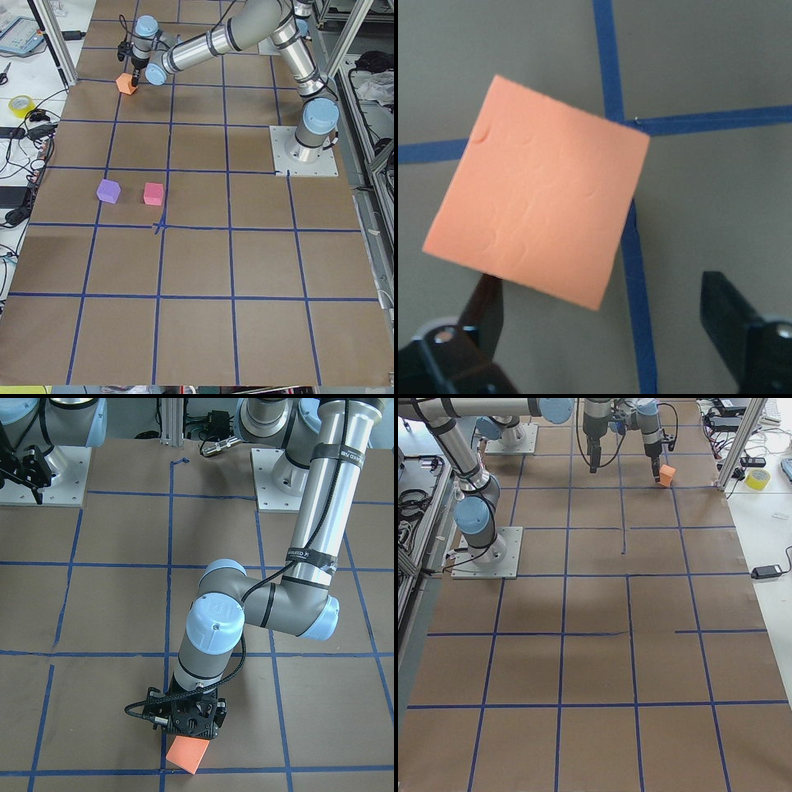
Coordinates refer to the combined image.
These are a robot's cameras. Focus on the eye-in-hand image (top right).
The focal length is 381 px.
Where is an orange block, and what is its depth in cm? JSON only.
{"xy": [539, 190], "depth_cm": 13.4}
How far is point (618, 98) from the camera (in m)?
0.205
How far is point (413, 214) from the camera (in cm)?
18.3
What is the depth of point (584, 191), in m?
0.136
